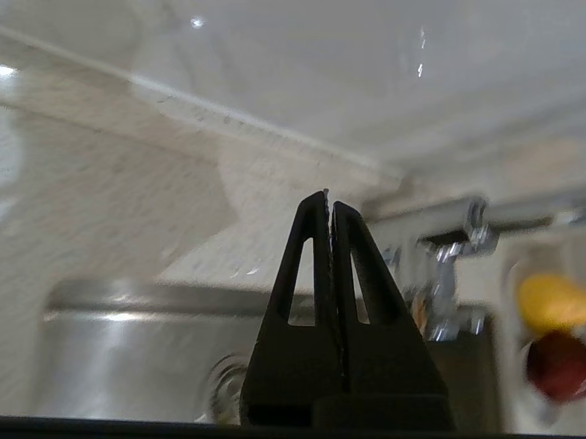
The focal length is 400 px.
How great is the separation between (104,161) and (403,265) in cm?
23.6

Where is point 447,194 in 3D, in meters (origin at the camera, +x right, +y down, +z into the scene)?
(0.158, -0.026, 0.407)

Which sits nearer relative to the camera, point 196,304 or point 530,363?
point 196,304

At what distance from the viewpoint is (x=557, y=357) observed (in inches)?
18.51

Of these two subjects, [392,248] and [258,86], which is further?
[392,248]

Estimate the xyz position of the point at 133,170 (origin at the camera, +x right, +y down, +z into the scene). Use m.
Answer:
(-0.096, -0.030, 0.239)

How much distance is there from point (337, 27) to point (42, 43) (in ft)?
0.48

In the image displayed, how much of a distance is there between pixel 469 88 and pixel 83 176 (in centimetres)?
23.1

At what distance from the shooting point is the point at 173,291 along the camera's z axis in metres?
0.24

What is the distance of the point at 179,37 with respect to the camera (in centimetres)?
19.6

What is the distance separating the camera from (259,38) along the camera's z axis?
19.9cm

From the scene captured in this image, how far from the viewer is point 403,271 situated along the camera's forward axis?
329mm

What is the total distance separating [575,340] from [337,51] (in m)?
0.47

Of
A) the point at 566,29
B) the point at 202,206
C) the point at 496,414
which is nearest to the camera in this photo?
the point at 566,29

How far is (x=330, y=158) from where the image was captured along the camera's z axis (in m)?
0.32

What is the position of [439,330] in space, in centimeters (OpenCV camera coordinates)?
(11.2, 8.4, 30.2)

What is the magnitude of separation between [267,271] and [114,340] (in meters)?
0.11

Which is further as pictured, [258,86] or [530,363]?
[530,363]

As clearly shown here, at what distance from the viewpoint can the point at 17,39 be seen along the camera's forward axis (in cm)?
19.2

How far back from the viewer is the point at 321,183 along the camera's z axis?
1.096 feet

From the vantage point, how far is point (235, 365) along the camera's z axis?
0.27m

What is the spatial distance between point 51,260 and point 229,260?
0.11 meters

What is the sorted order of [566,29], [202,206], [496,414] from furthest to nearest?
1. [496,414]
2. [202,206]
3. [566,29]
